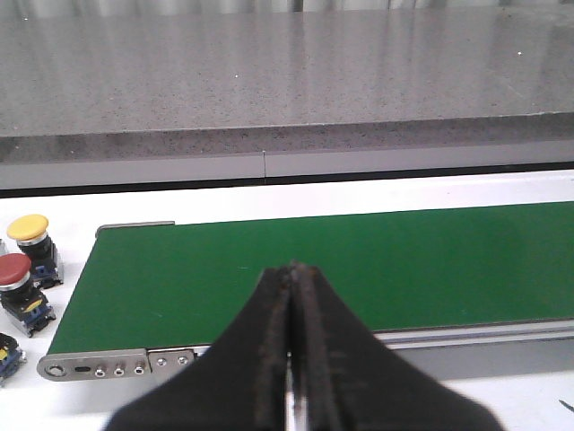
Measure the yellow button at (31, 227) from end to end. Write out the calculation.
Physical span ≈ 3.7 cm
Endpoints: (8, 227), (47, 227)
Apparent span = 47 − 8 = 39 px
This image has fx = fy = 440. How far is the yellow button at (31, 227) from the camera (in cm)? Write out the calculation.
Distance = focal length × physical span / apparent span = 440 × 3.7 / 39 = 41.7 cm
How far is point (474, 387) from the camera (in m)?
0.38
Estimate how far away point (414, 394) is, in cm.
6.3
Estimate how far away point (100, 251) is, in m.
0.42
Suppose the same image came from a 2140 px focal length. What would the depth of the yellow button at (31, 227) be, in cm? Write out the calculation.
Distance = focal length × physical span / apparent span = 2140 × 3.7 / 39 = 203.0 cm
